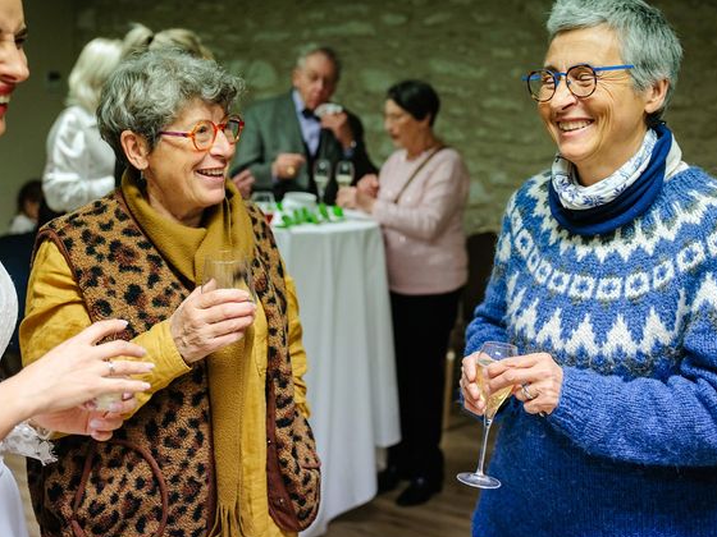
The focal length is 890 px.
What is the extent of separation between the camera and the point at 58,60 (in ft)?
24.7

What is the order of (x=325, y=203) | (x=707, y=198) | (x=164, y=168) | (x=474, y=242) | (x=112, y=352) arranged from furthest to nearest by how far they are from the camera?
(x=474, y=242)
(x=325, y=203)
(x=164, y=168)
(x=707, y=198)
(x=112, y=352)

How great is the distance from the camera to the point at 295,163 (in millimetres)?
4470

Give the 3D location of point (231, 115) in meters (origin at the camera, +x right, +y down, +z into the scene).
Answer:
(-0.27, -0.33, 1.92)

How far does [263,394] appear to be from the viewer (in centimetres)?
186

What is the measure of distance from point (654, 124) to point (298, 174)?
10.1 ft

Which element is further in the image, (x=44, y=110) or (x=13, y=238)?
(x=44, y=110)

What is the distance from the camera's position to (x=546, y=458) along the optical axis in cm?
169

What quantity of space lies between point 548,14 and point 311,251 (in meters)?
1.95

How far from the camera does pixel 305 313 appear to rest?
3.58m

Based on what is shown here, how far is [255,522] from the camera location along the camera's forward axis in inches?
72.1

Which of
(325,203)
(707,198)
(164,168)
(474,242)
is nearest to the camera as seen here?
(707,198)

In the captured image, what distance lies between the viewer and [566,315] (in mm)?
1626

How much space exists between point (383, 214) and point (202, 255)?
2.30 m

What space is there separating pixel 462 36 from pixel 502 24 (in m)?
0.29

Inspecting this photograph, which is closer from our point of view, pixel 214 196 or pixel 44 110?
pixel 214 196

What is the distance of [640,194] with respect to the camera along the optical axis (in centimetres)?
158

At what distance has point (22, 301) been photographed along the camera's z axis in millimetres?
3781

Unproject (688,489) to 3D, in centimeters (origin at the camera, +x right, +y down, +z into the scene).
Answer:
(59, 40, 160)

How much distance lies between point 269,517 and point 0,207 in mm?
5955

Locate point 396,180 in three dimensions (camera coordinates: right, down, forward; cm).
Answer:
(18, -42, 427)

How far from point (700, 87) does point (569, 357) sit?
4412 mm

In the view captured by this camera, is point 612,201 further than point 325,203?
No
